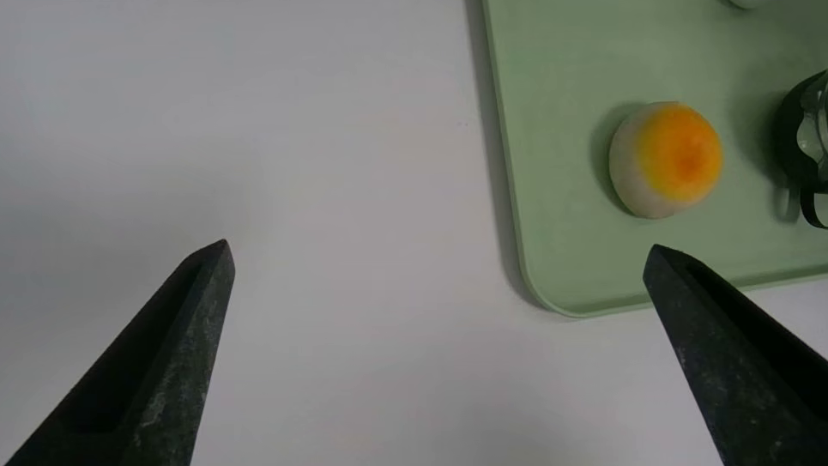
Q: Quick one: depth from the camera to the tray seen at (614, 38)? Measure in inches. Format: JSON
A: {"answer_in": 13.1}
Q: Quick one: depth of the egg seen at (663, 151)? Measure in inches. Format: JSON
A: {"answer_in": 11.8}
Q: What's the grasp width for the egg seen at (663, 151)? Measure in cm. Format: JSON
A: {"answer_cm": 6.1}
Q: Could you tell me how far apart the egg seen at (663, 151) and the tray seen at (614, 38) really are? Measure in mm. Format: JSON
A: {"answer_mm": 84}
